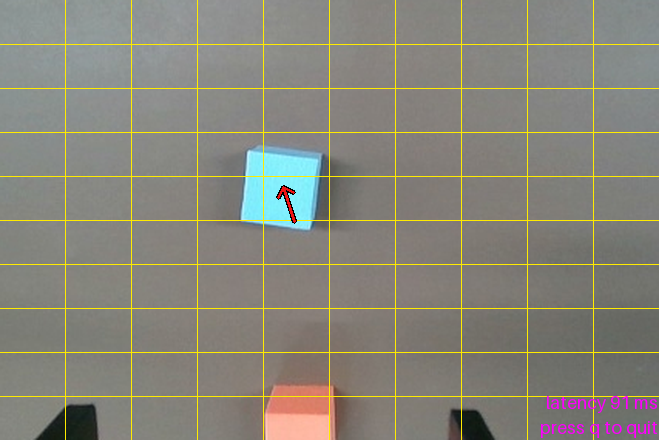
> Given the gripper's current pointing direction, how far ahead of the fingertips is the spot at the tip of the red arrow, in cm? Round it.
33 centimetres
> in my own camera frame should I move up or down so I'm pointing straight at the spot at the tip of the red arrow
Up
